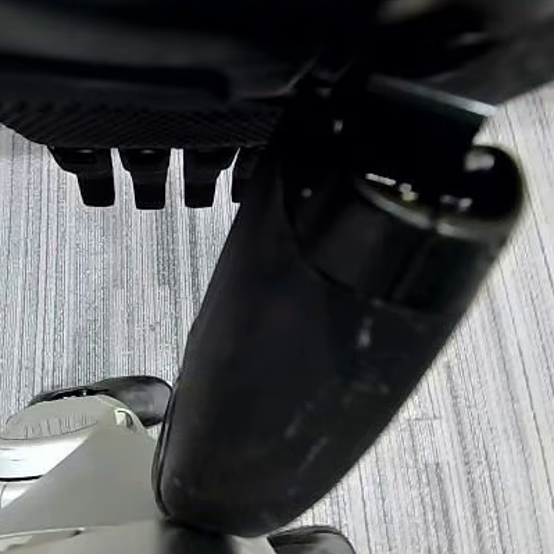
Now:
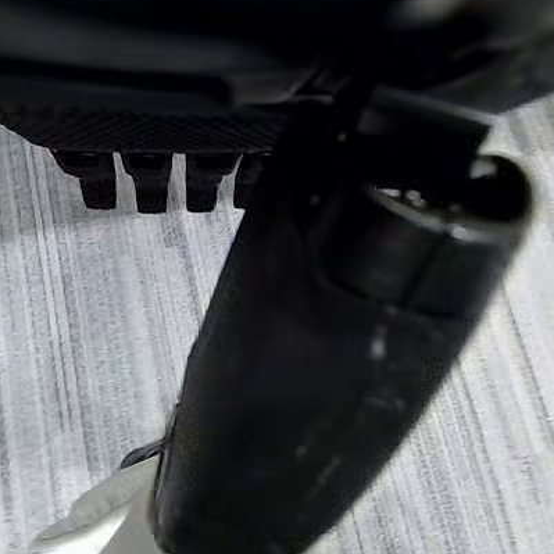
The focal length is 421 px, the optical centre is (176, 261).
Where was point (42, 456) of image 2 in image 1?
hidden
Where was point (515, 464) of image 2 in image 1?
out of view
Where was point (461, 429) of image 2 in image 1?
out of view
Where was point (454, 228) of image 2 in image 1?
on the gripper
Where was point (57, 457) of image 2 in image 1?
hidden
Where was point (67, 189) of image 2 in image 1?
hidden
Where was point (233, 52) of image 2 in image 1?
on the gripper
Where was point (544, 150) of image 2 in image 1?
out of view
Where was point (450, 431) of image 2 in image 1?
out of view
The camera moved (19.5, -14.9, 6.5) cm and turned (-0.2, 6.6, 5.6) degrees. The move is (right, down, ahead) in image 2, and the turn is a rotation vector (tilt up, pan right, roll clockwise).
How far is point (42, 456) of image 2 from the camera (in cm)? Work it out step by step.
Match in image 1: hidden, so can't triangulate
Depth ≈ 55.5 cm
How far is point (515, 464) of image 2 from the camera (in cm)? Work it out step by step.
Match in image 1: out of view, so can't triangulate
Depth ≈ 57.7 cm
